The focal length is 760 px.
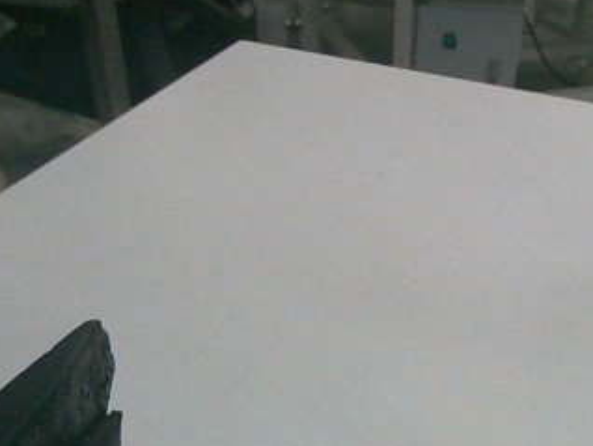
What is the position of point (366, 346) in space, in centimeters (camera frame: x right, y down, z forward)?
(4.3, 7.5, 46.7)

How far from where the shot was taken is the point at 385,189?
0.612 m

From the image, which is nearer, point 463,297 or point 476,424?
point 476,424

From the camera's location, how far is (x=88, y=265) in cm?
54.9

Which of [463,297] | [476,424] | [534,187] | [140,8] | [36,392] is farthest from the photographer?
[140,8]

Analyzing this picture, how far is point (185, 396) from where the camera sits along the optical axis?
1.452ft

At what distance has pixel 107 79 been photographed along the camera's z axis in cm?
120.8

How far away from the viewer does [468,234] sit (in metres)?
0.557

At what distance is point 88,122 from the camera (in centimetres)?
133.7

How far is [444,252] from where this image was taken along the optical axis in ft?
1.775

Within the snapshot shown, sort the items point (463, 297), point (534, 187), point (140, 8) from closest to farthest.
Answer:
point (463, 297) < point (534, 187) < point (140, 8)

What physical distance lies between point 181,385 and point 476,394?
0.168 metres

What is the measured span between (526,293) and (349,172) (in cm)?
19.8

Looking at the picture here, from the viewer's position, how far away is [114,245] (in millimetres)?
567

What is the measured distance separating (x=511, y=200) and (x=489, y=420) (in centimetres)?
22.6

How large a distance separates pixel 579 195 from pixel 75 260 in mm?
388

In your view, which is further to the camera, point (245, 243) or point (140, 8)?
point (140, 8)

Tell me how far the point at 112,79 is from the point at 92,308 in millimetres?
776

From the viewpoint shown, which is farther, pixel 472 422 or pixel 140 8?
pixel 140 8

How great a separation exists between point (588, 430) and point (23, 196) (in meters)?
0.456

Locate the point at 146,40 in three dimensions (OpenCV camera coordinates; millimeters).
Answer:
(-276, -339, 1397)

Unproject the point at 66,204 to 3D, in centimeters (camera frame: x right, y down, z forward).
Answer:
(-18.1, -1.6, 61.6)

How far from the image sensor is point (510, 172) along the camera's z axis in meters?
0.624
